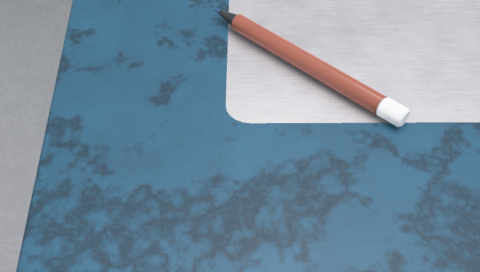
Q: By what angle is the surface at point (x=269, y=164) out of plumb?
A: 90°.
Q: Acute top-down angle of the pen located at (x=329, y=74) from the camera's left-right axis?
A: 45°.
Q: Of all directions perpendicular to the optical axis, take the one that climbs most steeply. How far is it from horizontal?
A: 42°.
